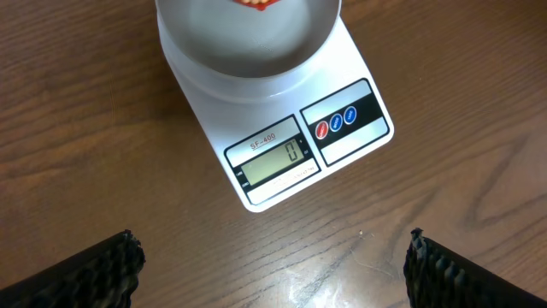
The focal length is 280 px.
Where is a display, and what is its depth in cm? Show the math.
Pixel: (285, 155)
Edge pixels: (245, 176), (299, 148)
Size in pixels = √((299 - 245)² + (176 - 148)²) = 61 px
Actual size ≈ 5.2 cm
Distance from the camera = focal length · actual size / size in pixels = 280 · 5.2 / 61 = 23.9 cm
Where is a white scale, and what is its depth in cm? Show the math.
Pixel: (291, 125)
Edge pixels: (198, 119), (351, 39)
Size in pixels = √((351 - 198)² + (119 - 39)²) = 173 px
Actual size ≈ 15.0 cm
Distance from the camera = focal length · actual size / size in pixels = 280 · 15.0 / 173 = 24.3 cm
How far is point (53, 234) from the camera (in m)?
0.235
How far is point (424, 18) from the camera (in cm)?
27.6
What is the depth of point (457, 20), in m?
0.279
